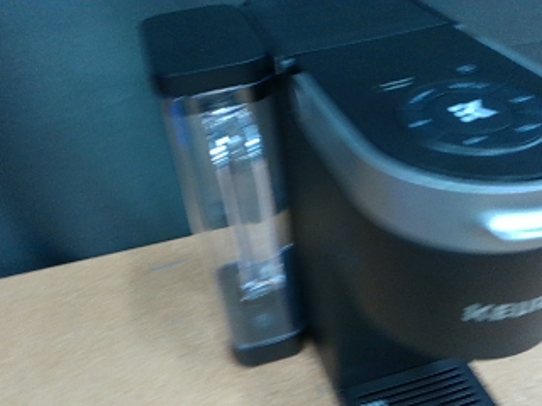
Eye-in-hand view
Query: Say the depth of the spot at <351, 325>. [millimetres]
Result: About 391 millimetres.
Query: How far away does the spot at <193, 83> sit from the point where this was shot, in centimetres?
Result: About 31.5 centimetres.
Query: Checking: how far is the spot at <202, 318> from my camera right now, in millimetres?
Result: About 553 millimetres.
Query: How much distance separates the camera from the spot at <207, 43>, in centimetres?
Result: About 34.3 centimetres.
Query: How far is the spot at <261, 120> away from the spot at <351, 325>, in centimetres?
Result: About 16.8 centimetres.
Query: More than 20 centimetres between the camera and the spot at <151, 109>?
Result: Yes.
